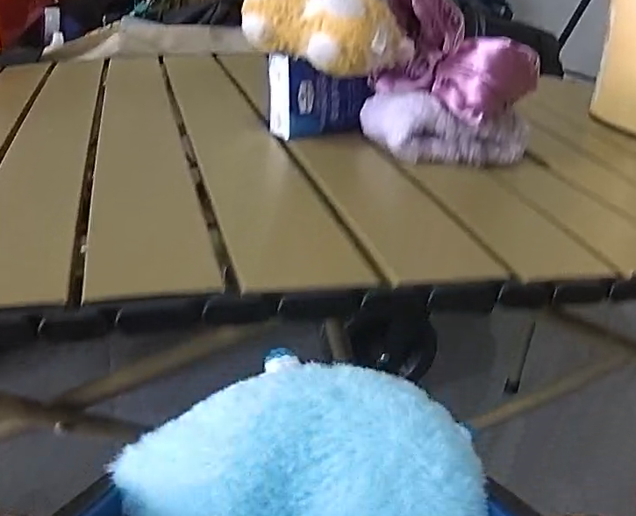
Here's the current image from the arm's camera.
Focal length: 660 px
Question: Where in the image can you see the desk?
Answer: (x=217, y=198)

Question: From where this photo was taken, how far away is pixel (x=57, y=109)? Roughly is fine.
Answer: 48 centimetres

Question: I need the actual distance from pixel (x=188, y=46) to pixel (x=445, y=335), not the on-screen one. Roughly is fine.
Answer: 68 centimetres

